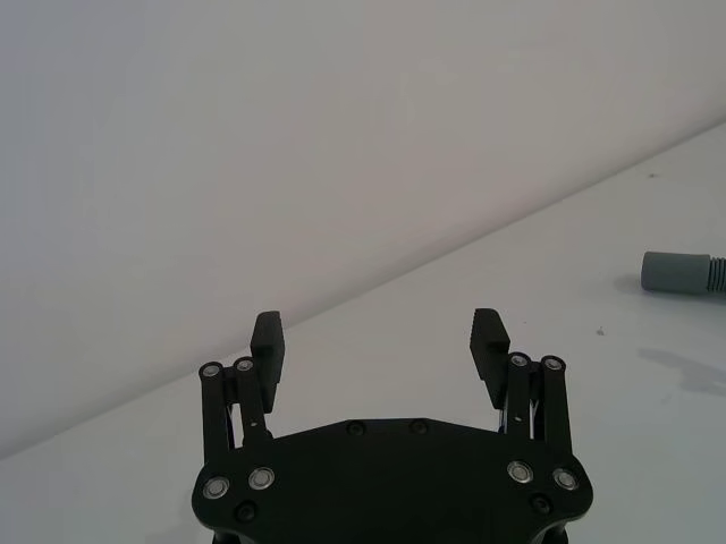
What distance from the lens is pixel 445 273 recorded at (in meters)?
0.419

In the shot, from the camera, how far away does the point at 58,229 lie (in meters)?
0.301

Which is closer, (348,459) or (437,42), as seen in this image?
(348,459)

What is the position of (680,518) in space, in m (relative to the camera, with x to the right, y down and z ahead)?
(0.153, 0.118, 0.213)

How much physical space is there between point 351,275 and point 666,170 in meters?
0.432

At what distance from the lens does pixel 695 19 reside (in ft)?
1.783

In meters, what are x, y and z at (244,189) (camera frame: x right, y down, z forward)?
(-0.090, -0.065, 0.343)

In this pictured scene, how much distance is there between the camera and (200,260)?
0.352 metres

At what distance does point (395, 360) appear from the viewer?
329 millimetres

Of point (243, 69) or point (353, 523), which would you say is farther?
point (243, 69)

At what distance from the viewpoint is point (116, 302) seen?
33.9cm

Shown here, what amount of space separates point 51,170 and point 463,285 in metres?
0.322

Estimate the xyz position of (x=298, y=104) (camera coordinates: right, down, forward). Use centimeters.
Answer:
(-4.7, -12.7, 33.4)

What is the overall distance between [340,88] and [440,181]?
5.66 inches

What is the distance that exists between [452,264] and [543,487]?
0.340 m

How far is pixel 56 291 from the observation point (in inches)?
12.52

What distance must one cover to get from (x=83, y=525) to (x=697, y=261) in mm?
448

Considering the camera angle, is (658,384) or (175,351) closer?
(658,384)

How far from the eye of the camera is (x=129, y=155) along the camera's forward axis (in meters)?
0.299

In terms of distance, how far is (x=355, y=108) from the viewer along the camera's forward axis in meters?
0.360

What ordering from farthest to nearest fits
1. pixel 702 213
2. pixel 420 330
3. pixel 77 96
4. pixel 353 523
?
pixel 702 213, pixel 420 330, pixel 77 96, pixel 353 523

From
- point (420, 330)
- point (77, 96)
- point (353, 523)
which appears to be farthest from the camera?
point (420, 330)

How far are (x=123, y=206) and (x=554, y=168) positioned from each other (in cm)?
45.7
